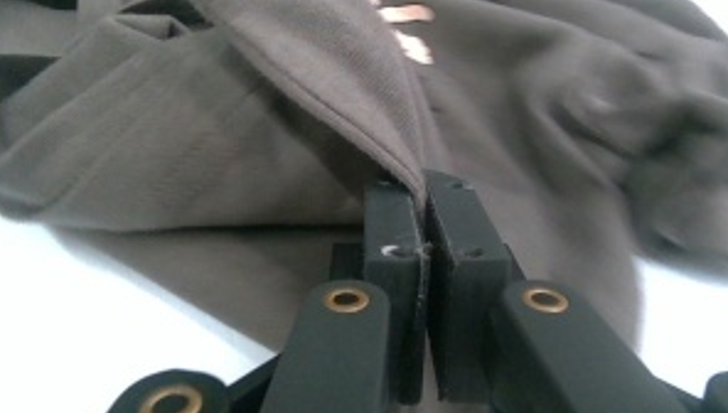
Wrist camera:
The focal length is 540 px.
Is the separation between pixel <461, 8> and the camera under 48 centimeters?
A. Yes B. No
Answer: A
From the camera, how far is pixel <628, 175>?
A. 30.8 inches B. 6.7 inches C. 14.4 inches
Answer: B
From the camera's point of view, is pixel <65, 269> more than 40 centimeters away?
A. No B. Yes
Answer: A
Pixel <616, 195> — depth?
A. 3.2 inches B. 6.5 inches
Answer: B
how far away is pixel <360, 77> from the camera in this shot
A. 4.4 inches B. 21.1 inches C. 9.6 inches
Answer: A
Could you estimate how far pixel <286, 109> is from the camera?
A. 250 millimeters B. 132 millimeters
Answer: B
